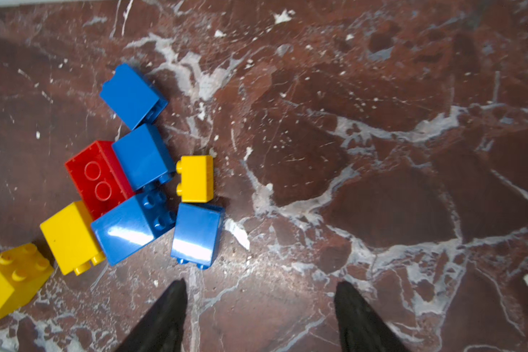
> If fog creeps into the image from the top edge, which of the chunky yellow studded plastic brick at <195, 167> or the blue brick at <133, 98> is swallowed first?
the blue brick
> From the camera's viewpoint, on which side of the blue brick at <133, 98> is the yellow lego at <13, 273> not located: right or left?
right
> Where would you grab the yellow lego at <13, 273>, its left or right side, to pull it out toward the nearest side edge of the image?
left
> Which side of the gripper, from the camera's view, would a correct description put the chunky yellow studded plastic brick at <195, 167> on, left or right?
left
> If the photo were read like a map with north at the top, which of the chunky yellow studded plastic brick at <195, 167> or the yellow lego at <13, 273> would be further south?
the yellow lego
